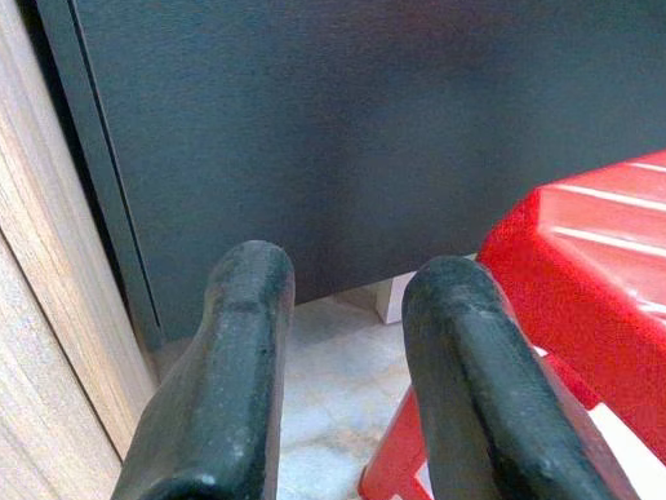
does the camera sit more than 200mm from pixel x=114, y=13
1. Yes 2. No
1
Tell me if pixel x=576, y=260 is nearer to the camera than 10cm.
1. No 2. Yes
1
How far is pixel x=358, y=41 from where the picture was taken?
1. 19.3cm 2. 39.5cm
2
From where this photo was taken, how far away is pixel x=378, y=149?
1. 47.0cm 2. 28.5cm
1
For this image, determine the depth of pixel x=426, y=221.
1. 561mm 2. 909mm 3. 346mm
1
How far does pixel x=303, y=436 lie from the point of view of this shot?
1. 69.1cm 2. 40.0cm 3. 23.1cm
1
